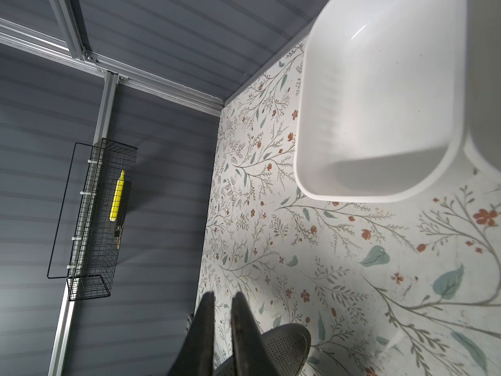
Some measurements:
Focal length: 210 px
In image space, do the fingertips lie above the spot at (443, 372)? Yes.
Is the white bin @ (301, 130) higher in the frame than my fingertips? Yes.
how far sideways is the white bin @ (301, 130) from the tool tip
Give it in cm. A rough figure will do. Close to 11 centimeters to the right.
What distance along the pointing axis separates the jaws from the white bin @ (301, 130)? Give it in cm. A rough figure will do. About 23 centimeters.
